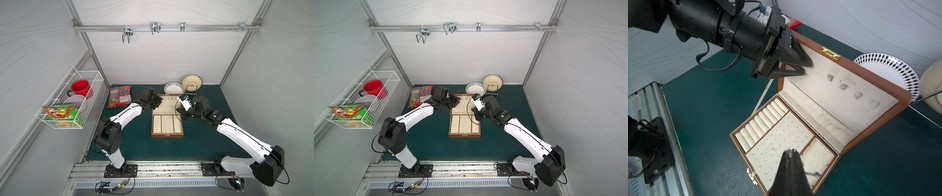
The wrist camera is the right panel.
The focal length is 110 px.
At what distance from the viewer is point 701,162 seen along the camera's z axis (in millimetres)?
323

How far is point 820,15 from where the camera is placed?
55.1 centimetres

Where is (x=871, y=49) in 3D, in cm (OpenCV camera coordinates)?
(35.4, -18.3, 47.3)

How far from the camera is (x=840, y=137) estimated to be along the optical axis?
0.265 meters

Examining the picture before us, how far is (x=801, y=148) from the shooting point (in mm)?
266

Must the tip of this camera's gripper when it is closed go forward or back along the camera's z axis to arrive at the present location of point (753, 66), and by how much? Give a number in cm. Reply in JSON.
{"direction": "forward", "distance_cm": 7.8}

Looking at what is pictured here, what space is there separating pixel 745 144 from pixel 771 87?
0.224 m

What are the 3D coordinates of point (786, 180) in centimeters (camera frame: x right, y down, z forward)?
(-0.1, 4.5, 6.3)

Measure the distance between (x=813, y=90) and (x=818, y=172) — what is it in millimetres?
176

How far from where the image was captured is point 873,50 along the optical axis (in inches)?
18.46

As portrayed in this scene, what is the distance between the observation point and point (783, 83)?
0.334m

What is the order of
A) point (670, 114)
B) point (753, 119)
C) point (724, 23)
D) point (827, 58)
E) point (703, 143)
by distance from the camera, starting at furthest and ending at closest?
point (670, 114), point (703, 143), point (753, 119), point (827, 58), point (724, 23)

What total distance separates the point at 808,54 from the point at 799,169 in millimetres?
183

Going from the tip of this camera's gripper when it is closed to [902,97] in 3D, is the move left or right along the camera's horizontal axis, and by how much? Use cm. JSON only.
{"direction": "right", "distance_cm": 13.6}

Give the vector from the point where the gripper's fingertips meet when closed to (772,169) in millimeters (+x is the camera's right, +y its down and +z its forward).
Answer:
(-37, 106, 152)

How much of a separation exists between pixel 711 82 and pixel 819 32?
582 mm

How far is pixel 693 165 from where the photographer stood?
0.321 metres

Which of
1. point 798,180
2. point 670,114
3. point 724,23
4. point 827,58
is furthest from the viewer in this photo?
point 670,114

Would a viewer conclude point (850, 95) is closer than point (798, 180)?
No

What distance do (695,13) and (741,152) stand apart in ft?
0.857

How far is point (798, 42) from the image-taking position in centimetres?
19.9

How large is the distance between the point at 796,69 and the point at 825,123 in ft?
0.487

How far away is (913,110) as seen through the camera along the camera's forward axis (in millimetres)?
352

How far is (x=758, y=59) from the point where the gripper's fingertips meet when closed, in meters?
0.128

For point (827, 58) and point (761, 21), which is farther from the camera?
point (827, 58)

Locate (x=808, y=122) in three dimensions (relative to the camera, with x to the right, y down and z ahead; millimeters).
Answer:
(54, 70, 299)

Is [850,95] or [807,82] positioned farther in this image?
[807,82]
